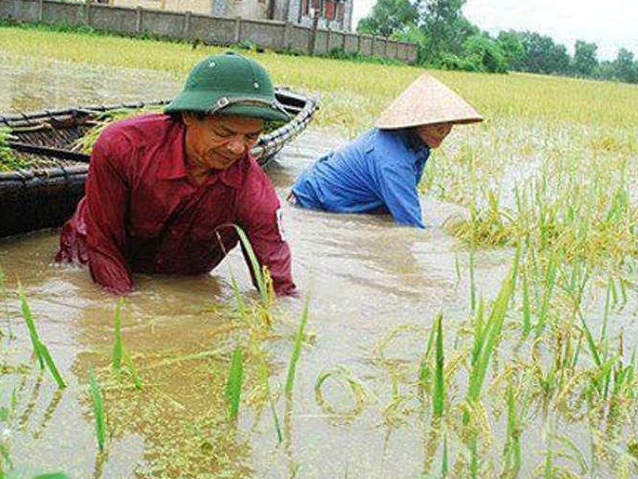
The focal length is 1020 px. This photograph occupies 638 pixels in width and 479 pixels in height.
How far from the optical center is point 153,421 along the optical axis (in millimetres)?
2094

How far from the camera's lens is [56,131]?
203 inches

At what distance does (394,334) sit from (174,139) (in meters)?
0.87

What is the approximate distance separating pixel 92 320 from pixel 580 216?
101 inches

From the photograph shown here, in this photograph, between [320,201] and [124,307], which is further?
[320,201]

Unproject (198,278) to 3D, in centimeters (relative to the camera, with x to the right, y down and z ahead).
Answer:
(-40, 13, 344)

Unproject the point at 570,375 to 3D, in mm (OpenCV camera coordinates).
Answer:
(624, 337, 2542)

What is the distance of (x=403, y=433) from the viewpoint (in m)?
2.16

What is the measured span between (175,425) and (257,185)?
1.19 metres

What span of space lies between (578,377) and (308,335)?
0.75m

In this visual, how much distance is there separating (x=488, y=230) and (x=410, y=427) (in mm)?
2429

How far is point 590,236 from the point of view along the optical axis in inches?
166

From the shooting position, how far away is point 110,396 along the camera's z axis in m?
2.19

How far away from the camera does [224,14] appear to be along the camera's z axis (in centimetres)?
2790

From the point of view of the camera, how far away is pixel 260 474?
1900 millimetres

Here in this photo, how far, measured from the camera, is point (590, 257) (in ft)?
12.5

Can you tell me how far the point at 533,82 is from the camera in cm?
2763

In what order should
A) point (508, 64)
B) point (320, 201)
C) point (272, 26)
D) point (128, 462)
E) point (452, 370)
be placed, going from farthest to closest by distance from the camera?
point (508, 64) > point (272, 26) > point (320, 201) > point (452, 370) > point (128, 462)

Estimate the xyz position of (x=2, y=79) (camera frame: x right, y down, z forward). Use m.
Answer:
(-3.24, -1.64, 10.48)

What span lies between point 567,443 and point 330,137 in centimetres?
648

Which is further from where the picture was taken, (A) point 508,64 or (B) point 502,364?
(A) point 508,64

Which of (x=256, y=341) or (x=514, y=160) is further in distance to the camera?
(x=514, y=160)

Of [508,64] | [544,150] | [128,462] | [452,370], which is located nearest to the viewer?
[128,462]
